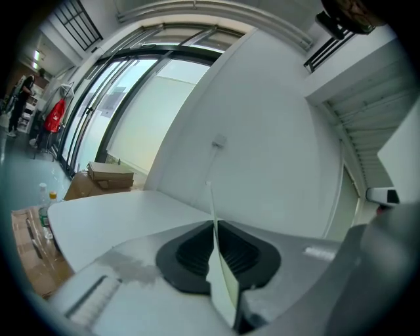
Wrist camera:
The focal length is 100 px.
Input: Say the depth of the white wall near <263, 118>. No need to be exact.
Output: 0.74 meters.
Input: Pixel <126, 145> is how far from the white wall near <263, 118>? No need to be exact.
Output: 1.49 meters.
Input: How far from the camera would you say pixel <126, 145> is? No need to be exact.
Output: 0.94 meters.
